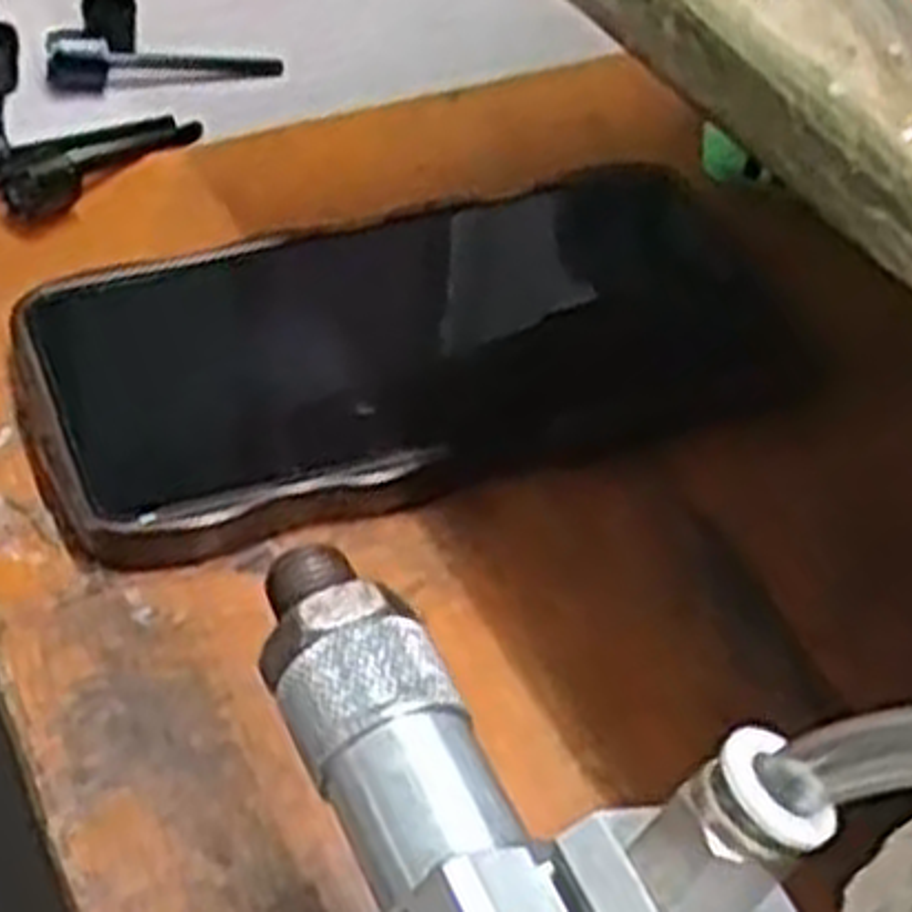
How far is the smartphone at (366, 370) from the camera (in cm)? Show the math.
Edge pixels: (32, 450), (755, 270)
Physical size across the view ≈ 16.6 cm
Size in pixels = √((755 - 32)² + (450 - 270)²) = 745 px
Focal length ≈ 1680 px
Distance from the camera = focal length × physical size / size in pixels = 1680 × 16.6 / 745 = 37.4 cm
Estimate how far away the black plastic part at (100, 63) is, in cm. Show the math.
Edge pixels: (45, 63), (284, 63)
Physical size across the view ≈ 6.5 cm
Size in pixels = 284 - 45 = 239 px
Distance from the camera = focal length × physical size / size in pixels = 1680 × 6.5 / 239 = 45.7 cm
